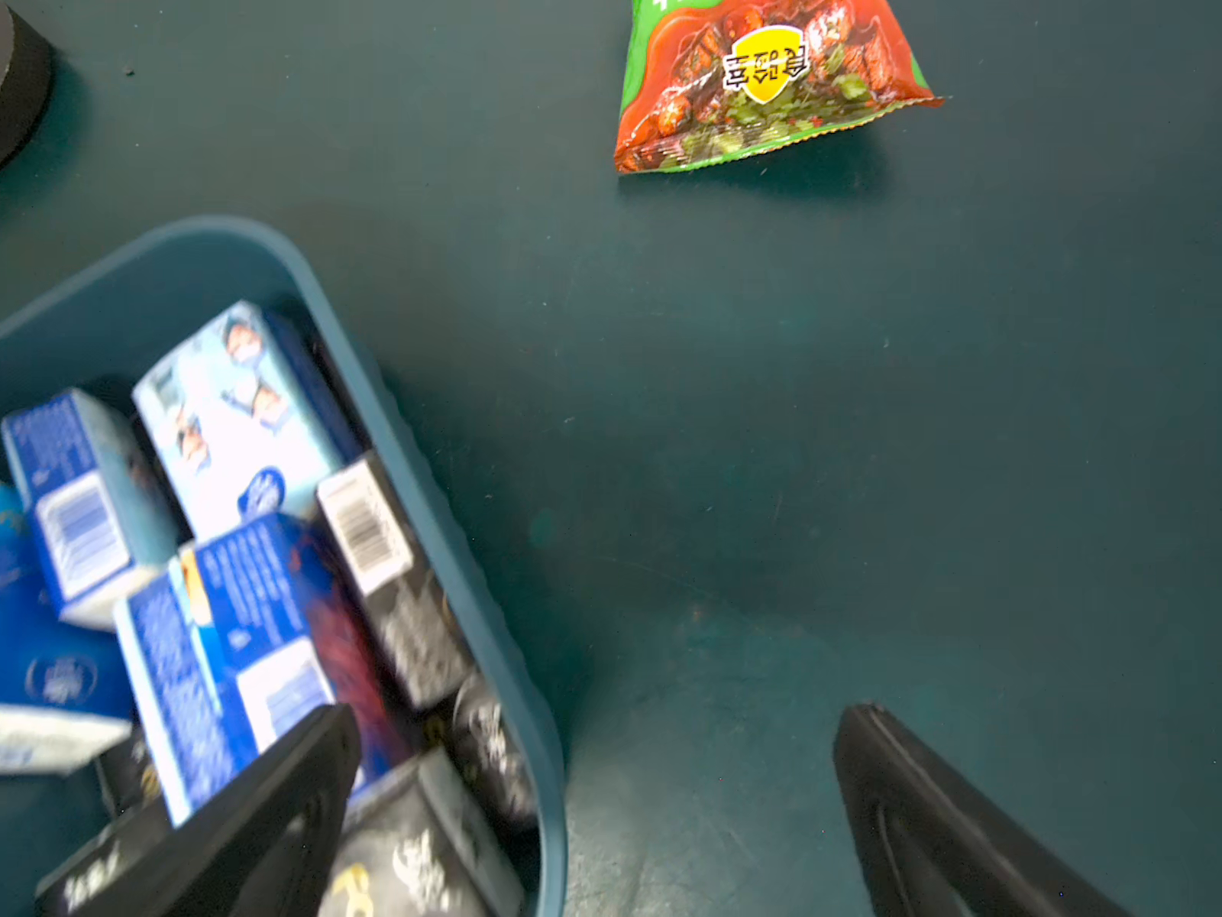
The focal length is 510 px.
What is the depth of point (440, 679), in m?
0.156
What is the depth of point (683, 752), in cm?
18.2
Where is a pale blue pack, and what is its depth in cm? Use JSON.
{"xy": [245, 425], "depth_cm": 17.6}
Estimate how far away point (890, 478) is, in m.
0.197
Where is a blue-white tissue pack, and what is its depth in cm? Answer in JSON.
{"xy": [88, 485], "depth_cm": 17.4}
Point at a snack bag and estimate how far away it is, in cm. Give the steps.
Position in the image: (745, 74)
Edge pixels: (625, 86), (928, 86)
Span in pixels = 928 - 625 = 303 px
True span ≈ 12.3 cm
Depth = focal length · true span / span in pixels = 510 · 12.3 / 303 = 20.7 cm
